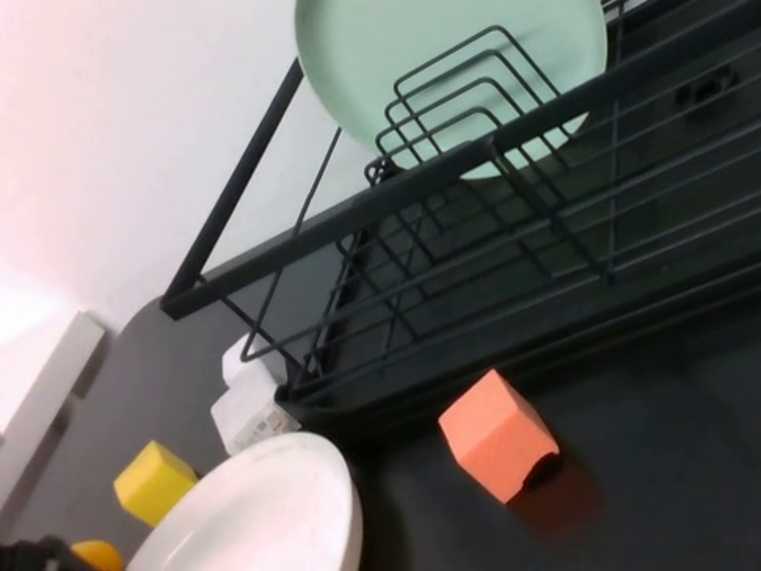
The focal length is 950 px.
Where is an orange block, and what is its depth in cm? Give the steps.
Location: (498, 436)
Edge pixels: (458, 398), (531, 471)
Size in pixels = √((531 − 458)² + (471 − 398)²) = 103 px
Physical size ≈ 5.1 cm
Depth = focal length × physical size ÷ size in pixels = 950 × 5.1 ÷ 103 = 47.0 cm
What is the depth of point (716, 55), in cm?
59.8
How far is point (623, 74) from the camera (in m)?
0.401
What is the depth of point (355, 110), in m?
0.638
